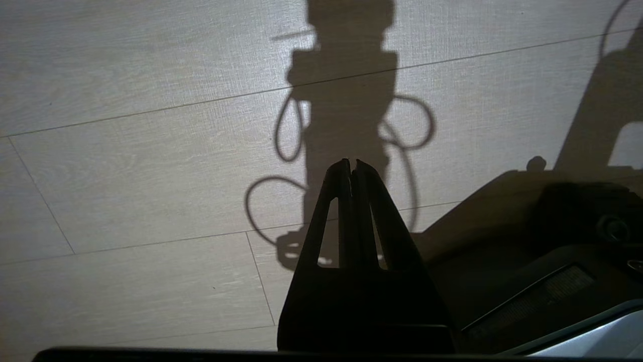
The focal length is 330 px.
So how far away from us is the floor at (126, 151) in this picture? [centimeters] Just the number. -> 45.3
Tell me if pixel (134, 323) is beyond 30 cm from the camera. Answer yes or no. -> Yes
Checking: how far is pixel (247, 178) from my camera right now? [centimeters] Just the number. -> 46.6
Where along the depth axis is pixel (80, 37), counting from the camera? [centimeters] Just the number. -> 39.4
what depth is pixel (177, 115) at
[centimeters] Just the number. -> 43.1
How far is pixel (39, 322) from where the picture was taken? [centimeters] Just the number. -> 59.2
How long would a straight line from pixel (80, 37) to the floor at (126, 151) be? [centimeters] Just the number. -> 14.6
